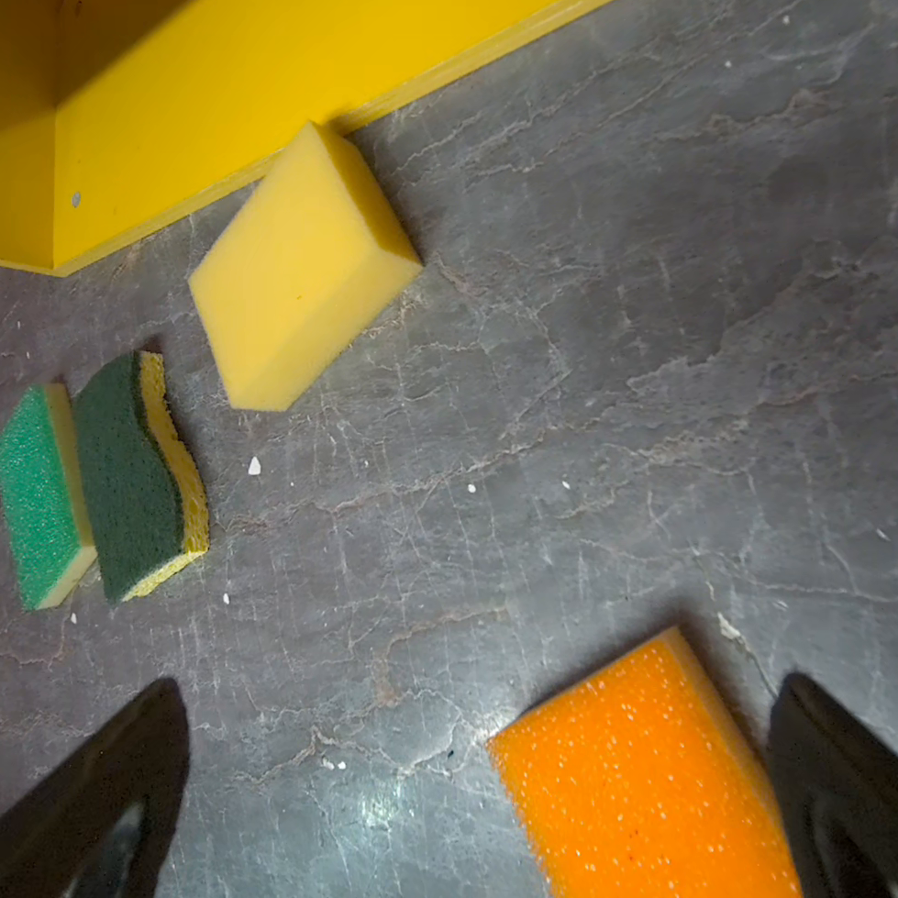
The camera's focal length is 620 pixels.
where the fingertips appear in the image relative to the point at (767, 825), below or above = above
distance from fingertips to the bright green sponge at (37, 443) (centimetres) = 40
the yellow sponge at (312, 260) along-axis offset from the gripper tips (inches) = 7
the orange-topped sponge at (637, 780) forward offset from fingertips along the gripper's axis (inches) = 2
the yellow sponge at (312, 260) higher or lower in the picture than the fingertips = higher
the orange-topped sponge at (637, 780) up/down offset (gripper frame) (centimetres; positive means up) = -8
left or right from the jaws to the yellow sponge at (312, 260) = left
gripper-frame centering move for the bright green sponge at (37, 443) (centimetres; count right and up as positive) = [-27, -12]
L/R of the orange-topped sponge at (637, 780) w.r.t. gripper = right
